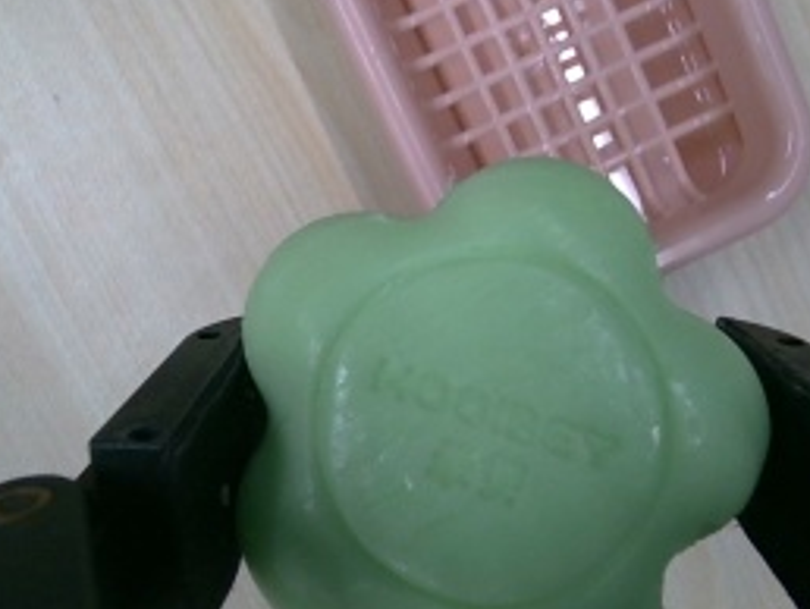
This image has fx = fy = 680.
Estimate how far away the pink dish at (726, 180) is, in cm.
14.4
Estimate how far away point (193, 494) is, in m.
0.069
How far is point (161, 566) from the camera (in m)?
0.068
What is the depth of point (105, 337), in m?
0.174
